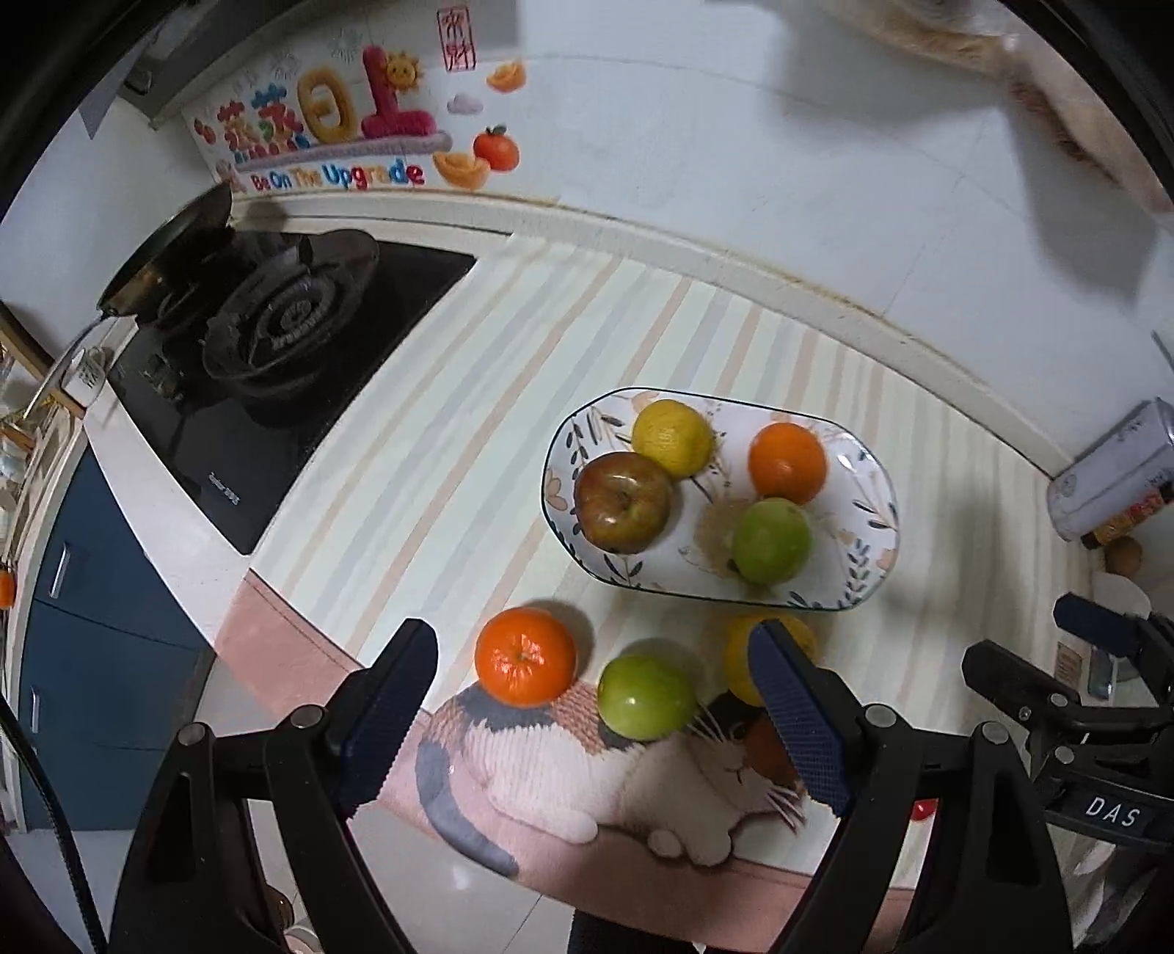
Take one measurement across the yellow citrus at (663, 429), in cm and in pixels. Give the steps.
Actual size ≈ 5.6 cm
Edges: (640, 413), (708, 460)
Size in pixels = sqrt((708 - 640)^2 + (460 - 413)^2) = 83 px
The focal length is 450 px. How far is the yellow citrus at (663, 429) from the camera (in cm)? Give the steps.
Distance from the camera = focal length * actual size / size in pixels = 450 * 5.6 / 83 = 30.4 cm
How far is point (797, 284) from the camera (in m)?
0.37
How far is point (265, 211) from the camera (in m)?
0.57
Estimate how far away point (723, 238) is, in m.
0.38
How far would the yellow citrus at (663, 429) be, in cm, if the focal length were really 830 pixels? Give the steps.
Distance from the camera = focal length * actual size / size in pixels = 830 * 5.6 / 83 = 56.0 cm
